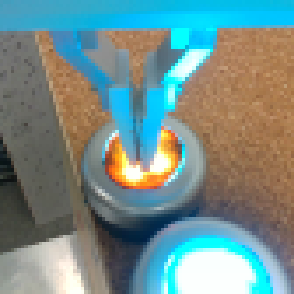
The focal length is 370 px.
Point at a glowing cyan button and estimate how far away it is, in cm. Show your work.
Pixel: (208, 264)
Edge pixels: (166, 266), (260, 266)
Size in pixels = 260 - 166 = 94 px
True size ≈ 3.8 cm
Distance = focal length × true size / size in pixels = 370 × 3.8 / 94 = 15.0 cm
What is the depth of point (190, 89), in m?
0.278
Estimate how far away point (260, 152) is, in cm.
24.3
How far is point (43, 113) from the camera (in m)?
1.191
